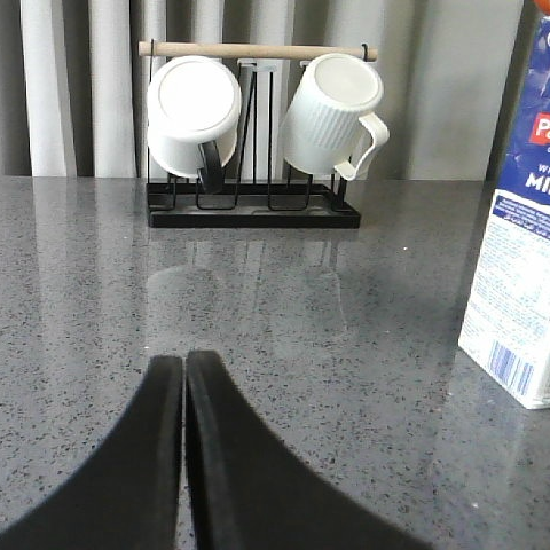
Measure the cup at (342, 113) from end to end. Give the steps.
Actual size ≈ 11.6 cm
Endpoints: (315, 174), (365, 62)
Size in the image = √((365 − 315)² + (174 − 62)²) = 123 px
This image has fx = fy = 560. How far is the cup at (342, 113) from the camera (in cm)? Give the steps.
Distance from the camera = focal length × actual size ÷ size in the image = 560 × 11.6 ÷ 123 = 52.8 cm
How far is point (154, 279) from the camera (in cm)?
45.7
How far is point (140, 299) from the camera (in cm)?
42.1
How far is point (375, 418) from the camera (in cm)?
30.1
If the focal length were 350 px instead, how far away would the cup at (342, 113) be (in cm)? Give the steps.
Distance from the camera = focal length × actual size ÷ size in the image = 350 × 11.6 ÷ 123 = 33.0 cm
